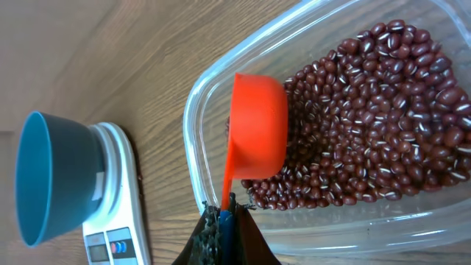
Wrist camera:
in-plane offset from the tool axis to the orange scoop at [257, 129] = 11 mm to the right / 25 mm up
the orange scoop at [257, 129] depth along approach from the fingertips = 31 mm
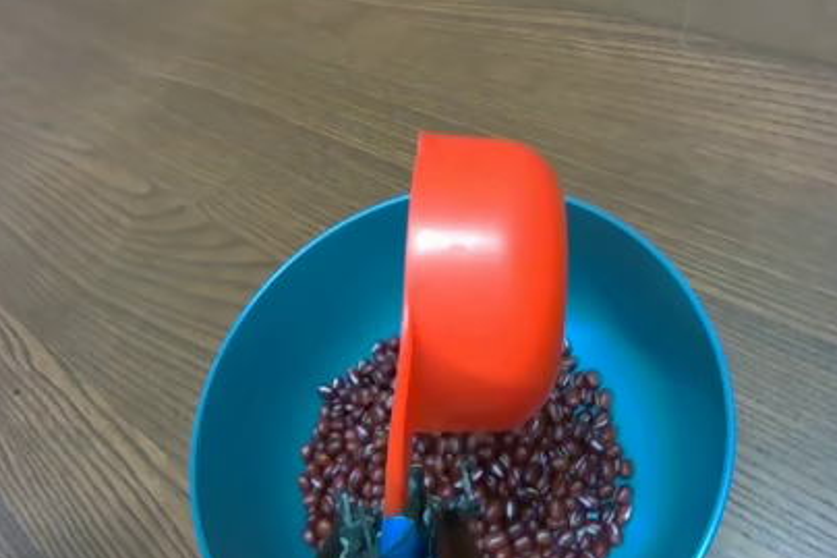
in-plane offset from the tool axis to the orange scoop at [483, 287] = 11 mm to the right / 25 mm up
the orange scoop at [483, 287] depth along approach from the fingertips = 31 mm
